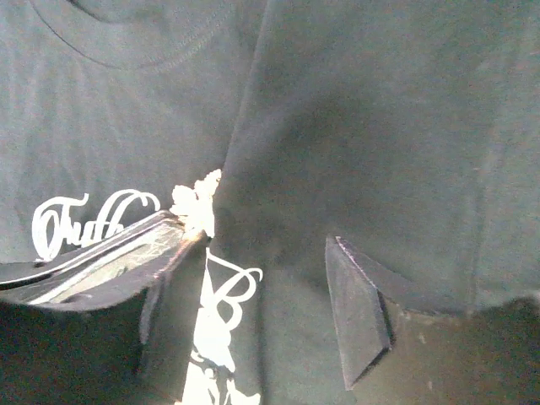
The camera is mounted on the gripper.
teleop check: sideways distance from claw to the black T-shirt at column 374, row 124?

0.048m to the right.

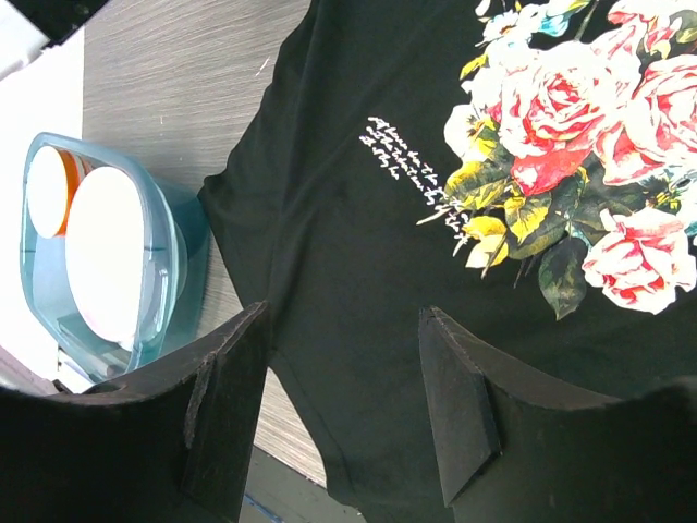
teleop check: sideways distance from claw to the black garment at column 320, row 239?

0.022m to the left.

